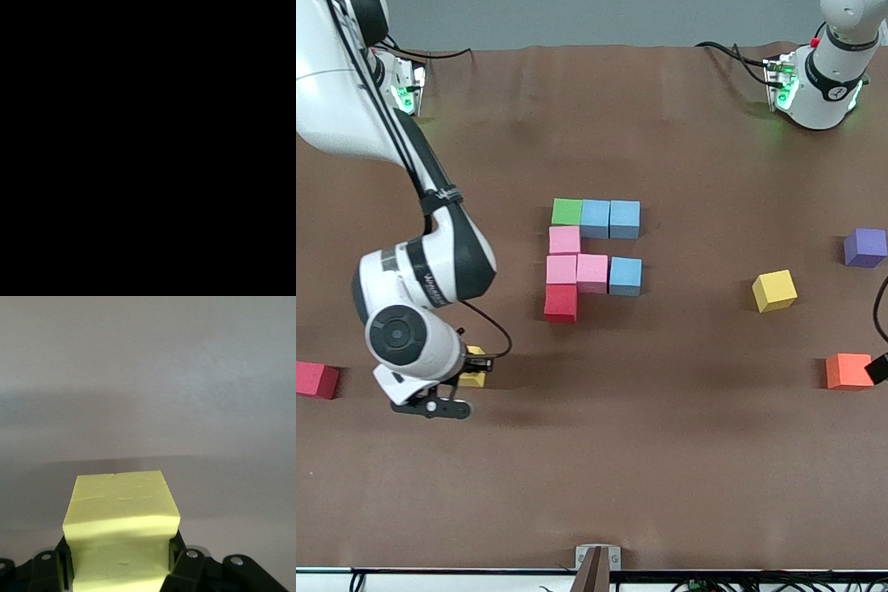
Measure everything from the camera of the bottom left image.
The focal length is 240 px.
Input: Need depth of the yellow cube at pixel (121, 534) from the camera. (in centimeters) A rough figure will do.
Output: around 12 centimeters
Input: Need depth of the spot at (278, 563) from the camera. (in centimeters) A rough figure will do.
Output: around 28 centimeters
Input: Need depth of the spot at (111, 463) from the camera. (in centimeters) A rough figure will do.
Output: around 24 centimeters
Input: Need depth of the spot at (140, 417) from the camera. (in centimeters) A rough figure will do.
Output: around 23 centimeters
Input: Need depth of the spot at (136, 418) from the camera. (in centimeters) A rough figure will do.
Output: around 23 centimeters
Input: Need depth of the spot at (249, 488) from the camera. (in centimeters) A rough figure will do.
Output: around 25 centimeters
